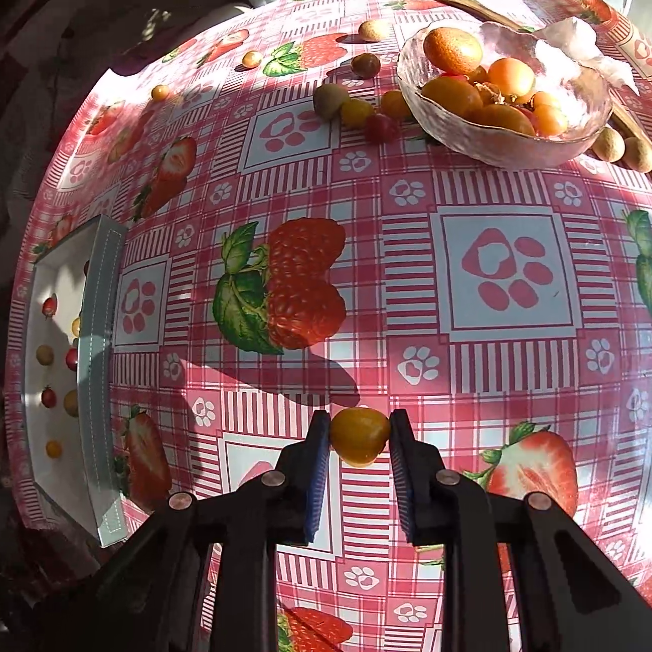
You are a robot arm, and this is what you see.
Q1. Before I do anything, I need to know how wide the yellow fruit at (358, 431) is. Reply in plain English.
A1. Maybe 2.3 cm.

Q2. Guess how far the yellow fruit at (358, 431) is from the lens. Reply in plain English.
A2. Around 11.4 cm.

